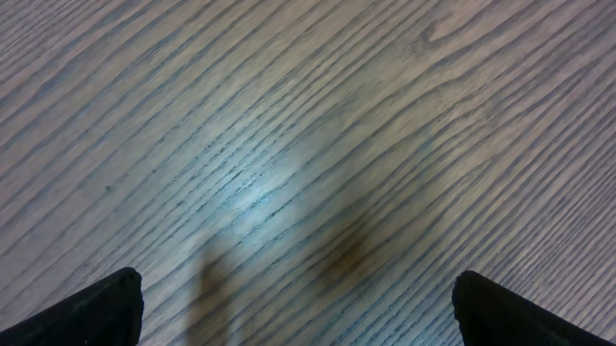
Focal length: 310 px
Operator: What's the depth to the spot at pixel (533,86), in cm?
Robot: 16.0 centimeters
Operator: What's the as-the-crow-flies distance from the spot at pixel (589,28) to the spot at pixel (572,138), in cm?
Robot: 6.3 centimeters
Operator: Quick check: how far is the spot at pixel (45,74) from the spot at pixel (91,263), in cm?
Robot: 10.1 centimeters
Operator: How far from the spot at pixel (319,71) is the spot at pixel (533,86), in cm?
Robot: 11.2 centimeters
Operator: The spot at pixel (63,212) closer than 7 centimeters to the lens?
Robot: no
Operator: Compute the depth of the spot at pixel (589,28) in camera coordinates. I need it in cm.
Robot: 16.5 centimeters
